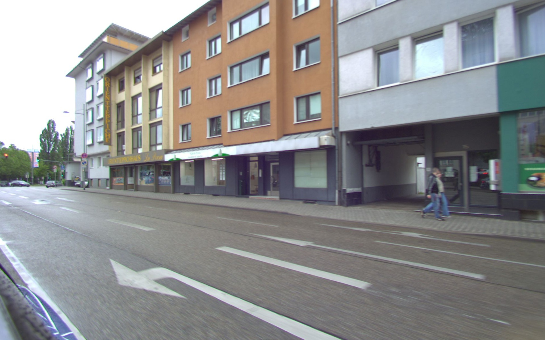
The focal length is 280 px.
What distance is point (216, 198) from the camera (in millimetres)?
18598

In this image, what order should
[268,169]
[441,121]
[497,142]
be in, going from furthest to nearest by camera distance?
[268,169] > [441,121] > [497,142]

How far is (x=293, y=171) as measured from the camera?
49.7ft

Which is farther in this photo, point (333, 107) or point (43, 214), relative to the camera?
point (333, 107)

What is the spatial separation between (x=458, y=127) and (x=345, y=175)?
4916 millimetres

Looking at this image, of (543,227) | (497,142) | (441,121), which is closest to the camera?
(543,227)

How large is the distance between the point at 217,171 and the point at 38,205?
34.9 ft

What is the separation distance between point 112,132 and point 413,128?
3035 cm

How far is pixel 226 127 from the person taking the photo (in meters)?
17.8

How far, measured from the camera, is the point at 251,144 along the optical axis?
16.3 metres

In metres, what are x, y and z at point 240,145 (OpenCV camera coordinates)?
(-1.66, -1.38, 16.95)

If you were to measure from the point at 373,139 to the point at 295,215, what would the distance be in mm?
5545

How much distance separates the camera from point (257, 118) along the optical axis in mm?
16384

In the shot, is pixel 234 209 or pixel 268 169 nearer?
pixel 234 209

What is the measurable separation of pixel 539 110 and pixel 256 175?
15.6 meters

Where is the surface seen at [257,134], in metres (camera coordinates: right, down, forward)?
(-0.62, -1.92, 16.01)

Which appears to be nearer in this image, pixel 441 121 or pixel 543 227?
pixel 543 227

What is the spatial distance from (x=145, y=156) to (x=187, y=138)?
5.49 metres

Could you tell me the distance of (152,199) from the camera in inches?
806

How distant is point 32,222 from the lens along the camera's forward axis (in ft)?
29.3

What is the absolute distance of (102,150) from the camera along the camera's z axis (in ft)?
110

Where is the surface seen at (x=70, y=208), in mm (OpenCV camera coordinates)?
(-9528, 1837, 13644)

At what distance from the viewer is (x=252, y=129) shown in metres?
16.3
